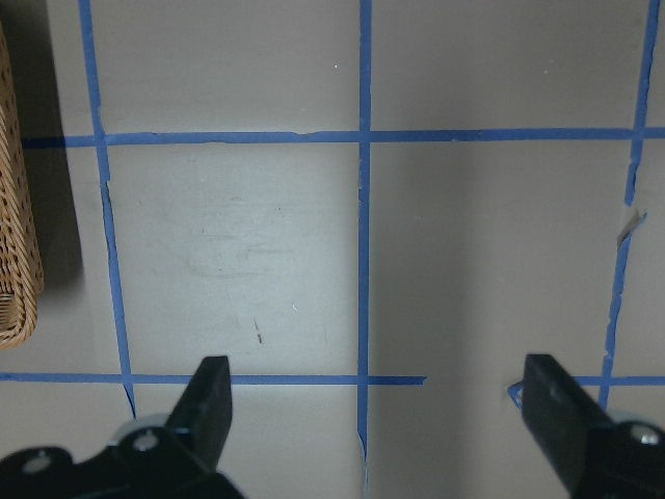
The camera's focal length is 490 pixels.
| estimated depth of the surface at (505, 403) | 19.2 in. |
| the surface at (637, 447)/the surface at (531, 66) farther from lens | The surface at (531, 66). |
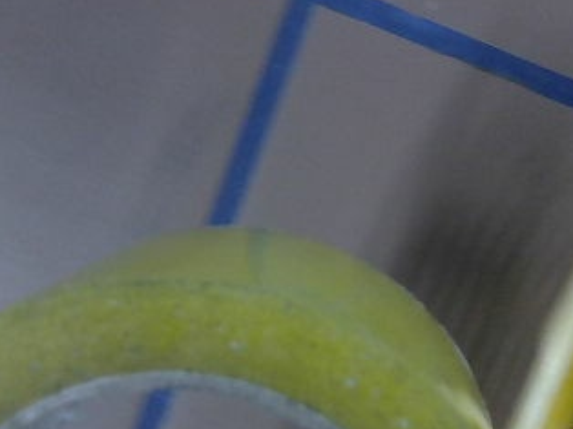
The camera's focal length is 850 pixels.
| estimated depth of the surface at (185, 126) | 12.5 in. |
